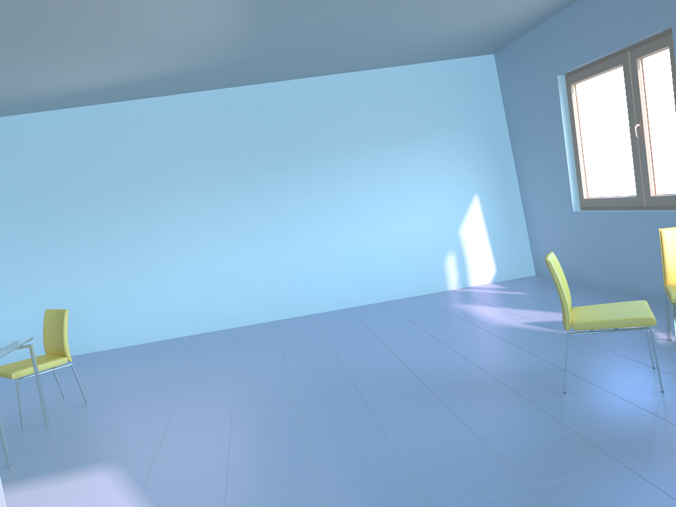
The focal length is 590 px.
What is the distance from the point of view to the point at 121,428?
3.59 m

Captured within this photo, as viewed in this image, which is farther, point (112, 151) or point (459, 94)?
point (459, 94)

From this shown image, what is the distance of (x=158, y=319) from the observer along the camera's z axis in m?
6.11

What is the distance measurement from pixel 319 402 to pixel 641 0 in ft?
11.8

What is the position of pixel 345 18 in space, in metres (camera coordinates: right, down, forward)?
(0.06, -1.76, 4.39)

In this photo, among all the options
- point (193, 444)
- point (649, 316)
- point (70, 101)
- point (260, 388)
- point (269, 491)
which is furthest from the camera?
point (70, 101)

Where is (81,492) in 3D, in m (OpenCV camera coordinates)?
(-1.22, 1.13, 2.78)

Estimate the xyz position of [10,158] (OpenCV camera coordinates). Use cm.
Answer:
(-326, -95, 584)

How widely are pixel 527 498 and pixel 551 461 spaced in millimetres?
300

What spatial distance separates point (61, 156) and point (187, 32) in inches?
100

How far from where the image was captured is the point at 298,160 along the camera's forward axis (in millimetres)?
6214

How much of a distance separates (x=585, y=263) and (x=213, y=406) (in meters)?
3.66

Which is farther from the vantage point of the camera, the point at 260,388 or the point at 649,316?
the point at 260,388

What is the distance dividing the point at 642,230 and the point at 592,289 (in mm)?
918

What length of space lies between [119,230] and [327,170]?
223 cm

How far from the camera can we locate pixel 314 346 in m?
4.85

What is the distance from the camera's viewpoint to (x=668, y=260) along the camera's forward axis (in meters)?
3.51

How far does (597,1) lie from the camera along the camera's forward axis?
4663 mm

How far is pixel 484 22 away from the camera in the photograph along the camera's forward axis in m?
5.13

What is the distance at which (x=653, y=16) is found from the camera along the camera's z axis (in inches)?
161

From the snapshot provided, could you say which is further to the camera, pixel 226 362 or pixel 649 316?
pixel 226 362

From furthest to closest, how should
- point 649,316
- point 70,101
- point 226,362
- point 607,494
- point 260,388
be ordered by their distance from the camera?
point 70,101, point 226,362, point 260,388, point 649,316, point 607,494

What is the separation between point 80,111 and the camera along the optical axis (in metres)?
5.95
